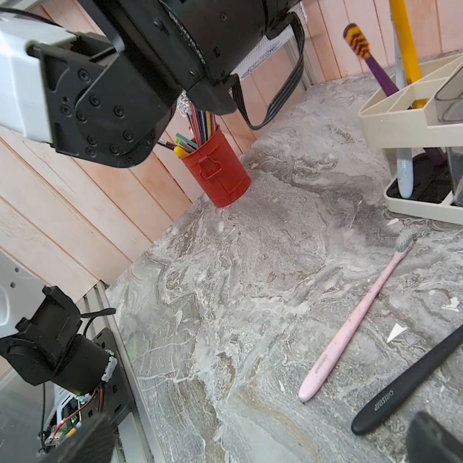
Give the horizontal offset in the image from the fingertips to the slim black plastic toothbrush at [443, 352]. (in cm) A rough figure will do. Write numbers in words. right: thirteen centimetres
